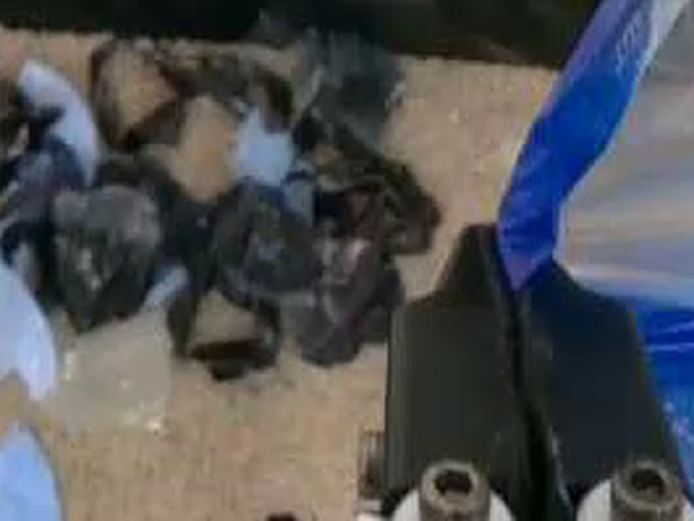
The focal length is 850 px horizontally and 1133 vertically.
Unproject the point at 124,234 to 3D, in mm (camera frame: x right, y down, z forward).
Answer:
(-116, -10, 465)

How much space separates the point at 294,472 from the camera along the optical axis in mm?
467

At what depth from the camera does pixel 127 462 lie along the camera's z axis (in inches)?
17.22

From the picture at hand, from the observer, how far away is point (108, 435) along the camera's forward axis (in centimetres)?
43.9

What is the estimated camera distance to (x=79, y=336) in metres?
0.44

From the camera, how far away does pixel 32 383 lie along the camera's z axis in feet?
1.37

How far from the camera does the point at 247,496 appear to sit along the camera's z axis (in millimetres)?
452

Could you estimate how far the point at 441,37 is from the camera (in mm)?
596

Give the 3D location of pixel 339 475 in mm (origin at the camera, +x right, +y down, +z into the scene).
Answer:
(-2, 90, 473)

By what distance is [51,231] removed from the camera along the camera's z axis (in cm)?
44.8

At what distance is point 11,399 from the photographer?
0.43m
